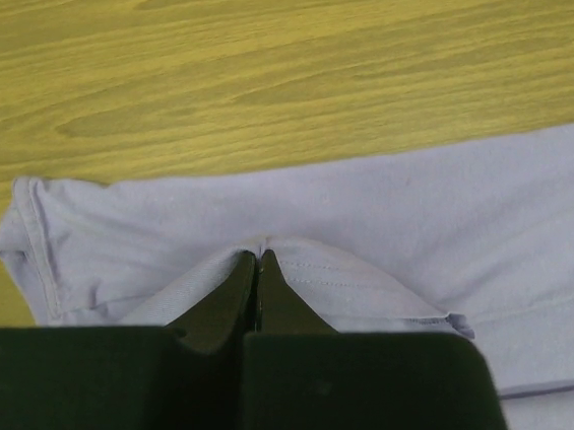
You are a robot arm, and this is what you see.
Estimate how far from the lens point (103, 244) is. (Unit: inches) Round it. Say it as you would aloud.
ten inches

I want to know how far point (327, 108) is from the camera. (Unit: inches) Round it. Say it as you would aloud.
nine inches

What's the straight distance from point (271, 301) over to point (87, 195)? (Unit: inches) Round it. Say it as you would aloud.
eight inches

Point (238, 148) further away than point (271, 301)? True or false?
true

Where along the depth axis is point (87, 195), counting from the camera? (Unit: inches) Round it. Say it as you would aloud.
ten inches

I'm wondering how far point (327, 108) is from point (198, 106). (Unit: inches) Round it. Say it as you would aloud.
three inches

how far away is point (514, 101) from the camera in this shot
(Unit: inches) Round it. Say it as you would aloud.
nine inches

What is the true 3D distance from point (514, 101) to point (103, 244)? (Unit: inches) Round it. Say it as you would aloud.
ten inches

